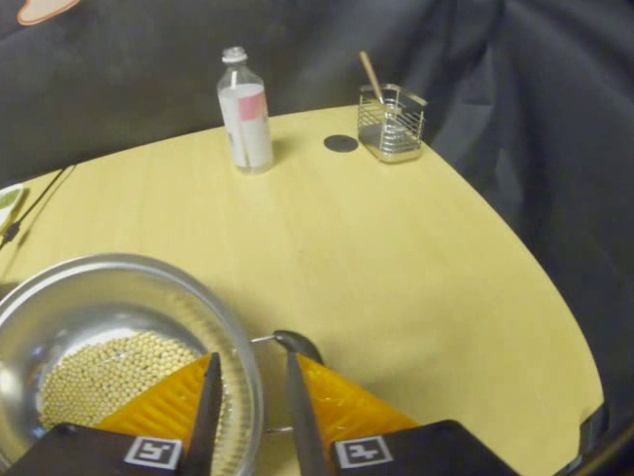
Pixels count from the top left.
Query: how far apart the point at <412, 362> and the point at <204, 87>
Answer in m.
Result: That's roughly 0.549 metres.
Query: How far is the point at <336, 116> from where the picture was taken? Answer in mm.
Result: Close to 558 millimetres.
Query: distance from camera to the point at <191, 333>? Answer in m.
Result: It's about 0.235 metres away.
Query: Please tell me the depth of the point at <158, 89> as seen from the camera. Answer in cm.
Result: Looks like 43.3 centimetres.
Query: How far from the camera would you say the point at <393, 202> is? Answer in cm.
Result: Looks like 38.4 centimetres.
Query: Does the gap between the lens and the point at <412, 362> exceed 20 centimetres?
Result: yes
